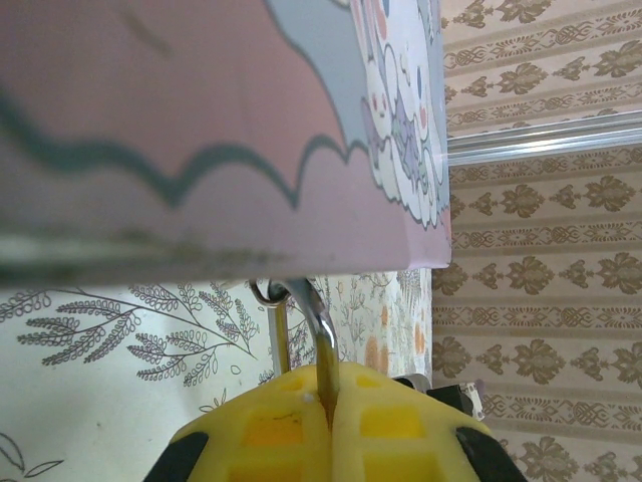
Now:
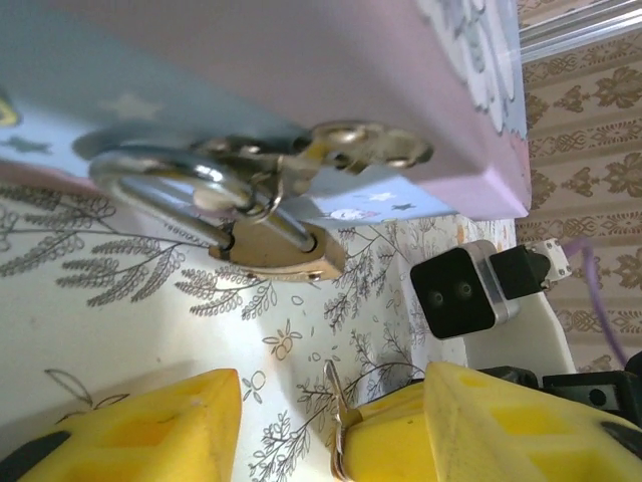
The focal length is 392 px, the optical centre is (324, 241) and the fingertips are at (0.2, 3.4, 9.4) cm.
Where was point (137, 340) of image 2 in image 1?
[82, 403]
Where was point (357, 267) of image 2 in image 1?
[292, 340]
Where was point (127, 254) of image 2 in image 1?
[89, 315]
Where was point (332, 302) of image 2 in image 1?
[266, 374]
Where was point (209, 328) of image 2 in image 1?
[151, 394]
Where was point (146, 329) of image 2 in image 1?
[93, 392]
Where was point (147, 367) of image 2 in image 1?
[86, 431]
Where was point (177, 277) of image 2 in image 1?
[130, 340]
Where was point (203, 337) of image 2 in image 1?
[144, 403]
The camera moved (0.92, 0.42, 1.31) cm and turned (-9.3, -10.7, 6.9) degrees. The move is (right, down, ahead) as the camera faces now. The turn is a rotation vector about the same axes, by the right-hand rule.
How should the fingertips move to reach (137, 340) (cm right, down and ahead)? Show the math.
Match in image 1: (82, 403)
Lens distortion: small
Corrected for the turn = (82, 403) rotated by (9.3, 10.7, -6.9) degrees = (197, 342)
Shift in x = 197 − 137 = 60 px
Pixels from centre = 197 − 324 = -127 px
Depth = (focal length × move right − pixels from centre × move ahead) ÷ shift = (392 × 0.92 − (-127) × 1.31) ÷ 60 = (360.64 − (-166.37)) ÷ 60 = 527.01 ÷ 60 = 8.8 cm
Right of the camera = (x − centre x) × depth ÷ focal length = (137 − 324) × 8.8 ÷ 392 = -4.2 cm
Down from the camera = (y − centre y) × depth ÷ focal length = (340 − 241) × 8.8 ÷ 392 = 2.2 cm
Offset = (right, down, depth) − fingertips = (-4.2, 2.2, 8.8) − (0.2, 3.4, 9.4) = (-4.4, -1.2, -0.6) cm
Between the fingers? maybe
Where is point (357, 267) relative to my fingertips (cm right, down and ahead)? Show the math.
Match in image 1: (292, 340)
Lens distortion: small
Corrected for the turn = (292, 340) rotated by (9.3, 10.7, -6.9) degrees = (373, 273)
Shift in x = 373 − 357 = 16 px
Pixels from centre = 373 − 324 = 49 px
Depth = (focal length × move right − pixels from centre × move ahead) ÷ shift = (392 × 0.92 − 49 × 1.31) ÷ 16 = (360.64 − 64.19) ÷ 16 = 296.45 ÷ 16 = 18.5 cm
Right of the camera = (x − centre x) × depth ÷ focal length = (357 − 324) × 18.5 ÷ 392 = 1.6 cm
Down from the camera = (y − centre y) × depth ÷ focal length = (267 − 241) × 18.5 ÷ 392 = 1.2 cm
Offset = (right, down, depth) − fingertips = (1.6, 1.2, 18.5) − (0.2, 3.4, 9.4) = (1.4, -2.2, 9.1) cm
Between the fingers? no
